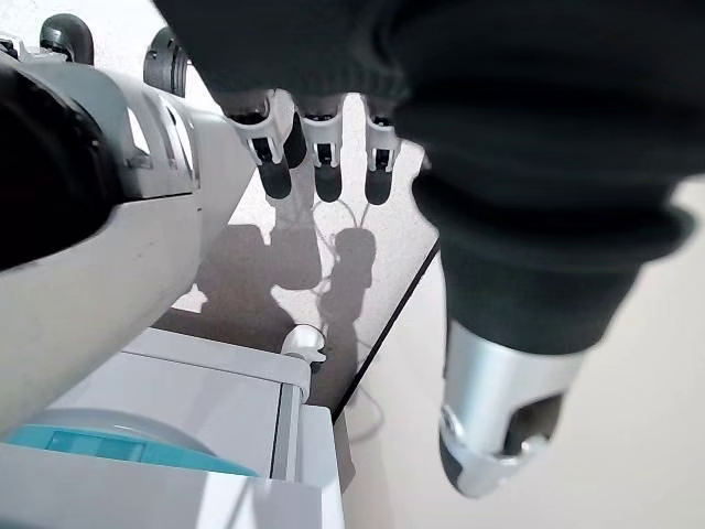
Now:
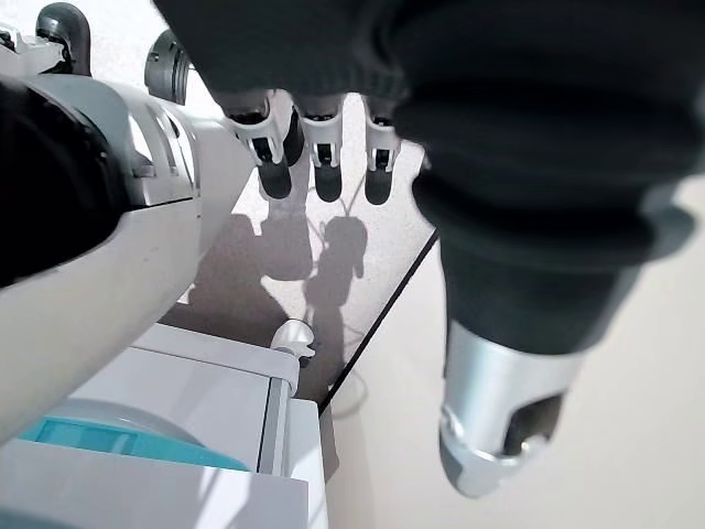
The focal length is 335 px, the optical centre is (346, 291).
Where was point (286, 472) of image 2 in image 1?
[300, 480]
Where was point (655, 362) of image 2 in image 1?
[691, 349]
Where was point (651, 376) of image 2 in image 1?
[687, 365]
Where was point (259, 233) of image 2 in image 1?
[268, 242]
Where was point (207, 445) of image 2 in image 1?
[219, 455]
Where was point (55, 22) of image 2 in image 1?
[58, 33]
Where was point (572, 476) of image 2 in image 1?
[605, 477]
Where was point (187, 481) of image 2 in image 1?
[191, 486]
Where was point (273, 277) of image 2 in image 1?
[282, 282]
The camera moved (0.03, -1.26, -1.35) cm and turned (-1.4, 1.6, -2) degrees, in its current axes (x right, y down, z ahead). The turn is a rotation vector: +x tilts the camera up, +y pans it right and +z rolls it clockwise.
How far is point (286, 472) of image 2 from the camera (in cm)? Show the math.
In image 1: (300, 480)
Lens distortion: small
With the camera's turn undone = (300, 480) rotated by (1.4, -1.6, 2) degrees = (285, 468)
Disparity in y = 468 − 472 = -4 px, too small to triangulate
Depth ≈ 52.9 cm
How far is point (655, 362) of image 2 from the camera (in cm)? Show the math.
In image 1: (691, 349)
Lens distortion: small
With the camera's turn undone = (691, 349) rotated by (1.4, -1.6, 2) degrees = (669, 351)
Disparity in x = 669 − 655 = 14 px
Pixels from centre = 669 − 346 = 323 px
Depth = (focal length × move right − pixels from centre × move ahead) ÷ disparity = (335 × 0.03 − 323 × (-1.35)) ÷ 14 = (10.05 − (-436.05)) ÷ 14 = 446.1 ÷ 14 = 31.9 cm
